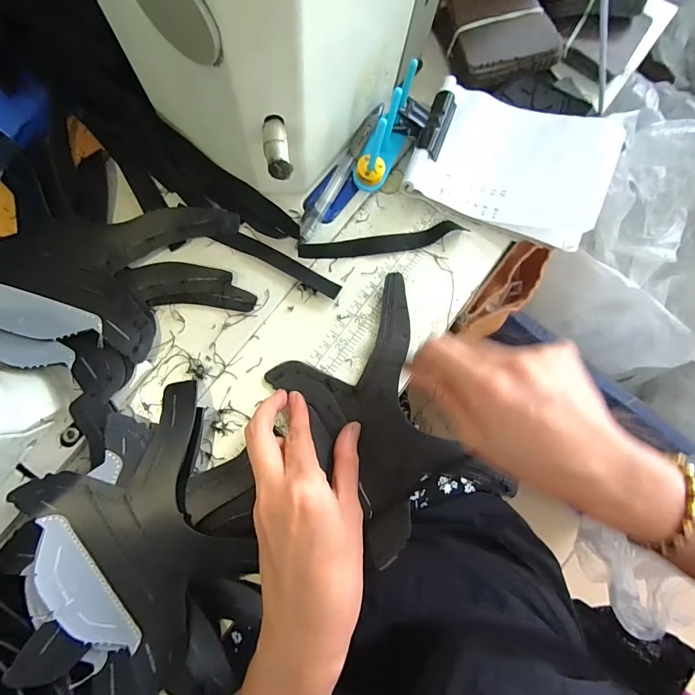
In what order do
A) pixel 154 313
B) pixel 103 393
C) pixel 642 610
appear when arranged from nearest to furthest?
pixel 103 393 → pixel 154 313 → pixel 642 610

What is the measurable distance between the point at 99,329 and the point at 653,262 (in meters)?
0.561

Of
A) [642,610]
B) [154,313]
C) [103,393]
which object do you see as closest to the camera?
[103,393]

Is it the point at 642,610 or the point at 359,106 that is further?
the point at 642,610

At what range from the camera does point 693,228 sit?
17.90 inches

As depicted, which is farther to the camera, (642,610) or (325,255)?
(642,610)

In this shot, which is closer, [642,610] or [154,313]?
[154,313]

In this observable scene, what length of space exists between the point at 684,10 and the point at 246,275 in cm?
69.9

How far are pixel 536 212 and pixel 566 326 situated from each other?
0.714 feet

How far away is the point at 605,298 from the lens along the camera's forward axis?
414mm

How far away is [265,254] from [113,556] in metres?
0.223

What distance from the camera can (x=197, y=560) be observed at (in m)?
0.235

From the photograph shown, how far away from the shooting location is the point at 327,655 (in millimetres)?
190

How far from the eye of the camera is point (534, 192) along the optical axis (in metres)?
0.293

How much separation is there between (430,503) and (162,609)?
0.275 metres

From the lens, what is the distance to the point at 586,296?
427 mm

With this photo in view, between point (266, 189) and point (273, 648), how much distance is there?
0.297 meters

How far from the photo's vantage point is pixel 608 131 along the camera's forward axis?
287mm

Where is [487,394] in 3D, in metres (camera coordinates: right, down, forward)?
(0.071, 0.024, 0.193)

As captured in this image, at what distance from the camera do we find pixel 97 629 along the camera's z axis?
0.219 meters

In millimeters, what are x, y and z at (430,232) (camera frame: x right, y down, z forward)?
(66, -91, 303)

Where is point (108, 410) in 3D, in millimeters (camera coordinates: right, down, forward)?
(-159, 42, 253)

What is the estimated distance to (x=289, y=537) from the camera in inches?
7.58
